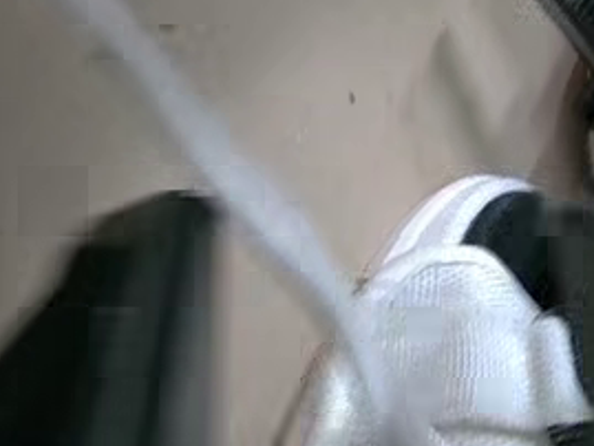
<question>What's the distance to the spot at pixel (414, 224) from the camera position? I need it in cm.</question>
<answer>Around 19.3 cm</answer>
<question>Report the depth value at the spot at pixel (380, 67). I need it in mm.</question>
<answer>Around 189 mm</answer>
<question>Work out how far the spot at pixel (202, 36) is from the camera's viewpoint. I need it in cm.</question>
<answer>Around 13.8 cm</answer>
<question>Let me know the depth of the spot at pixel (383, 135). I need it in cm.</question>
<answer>Around 19.2 cm</answer>
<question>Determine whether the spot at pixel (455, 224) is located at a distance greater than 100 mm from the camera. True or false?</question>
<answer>True</answer>
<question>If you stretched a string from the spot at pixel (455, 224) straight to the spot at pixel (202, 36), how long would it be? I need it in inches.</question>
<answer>Around 3.0 in</answer>
